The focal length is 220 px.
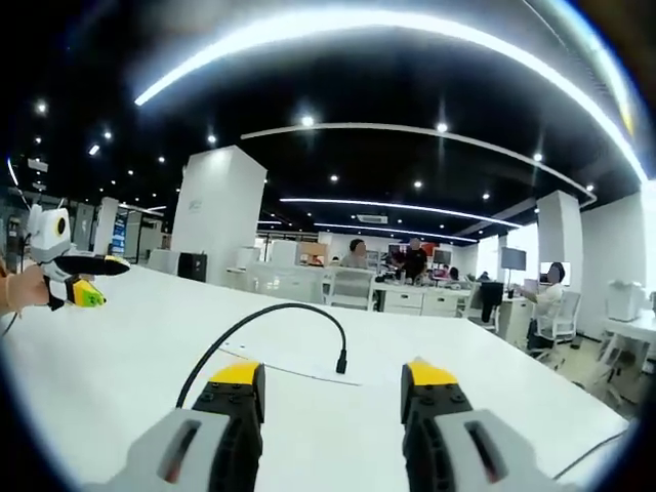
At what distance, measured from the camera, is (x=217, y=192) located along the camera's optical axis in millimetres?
2539

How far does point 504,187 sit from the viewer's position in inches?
124.25

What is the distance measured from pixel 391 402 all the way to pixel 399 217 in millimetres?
5310

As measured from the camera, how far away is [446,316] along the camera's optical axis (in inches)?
78.53

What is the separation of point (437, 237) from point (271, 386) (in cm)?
582.1

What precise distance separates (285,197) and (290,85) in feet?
11.556

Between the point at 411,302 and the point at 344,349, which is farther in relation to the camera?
the point at 411,302

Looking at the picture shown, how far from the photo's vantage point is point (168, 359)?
259mm

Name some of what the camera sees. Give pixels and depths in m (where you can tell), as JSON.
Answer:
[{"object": "cable", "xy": [263, 312]}, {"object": "USB plug", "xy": [340, 363], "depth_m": 0.331}]

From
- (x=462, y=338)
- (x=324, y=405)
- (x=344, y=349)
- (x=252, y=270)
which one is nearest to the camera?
(x=324, y=405)

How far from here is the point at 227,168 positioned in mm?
2531

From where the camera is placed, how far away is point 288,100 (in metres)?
2.173

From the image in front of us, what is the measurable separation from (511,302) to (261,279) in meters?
2.611

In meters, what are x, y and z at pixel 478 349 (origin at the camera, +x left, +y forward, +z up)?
(-0.396, 0.451, -0.242)

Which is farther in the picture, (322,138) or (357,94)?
(322,138)

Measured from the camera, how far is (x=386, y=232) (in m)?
5.256

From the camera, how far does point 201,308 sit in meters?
0.608

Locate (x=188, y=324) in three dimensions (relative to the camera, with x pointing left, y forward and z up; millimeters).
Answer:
(360, 442, -163)
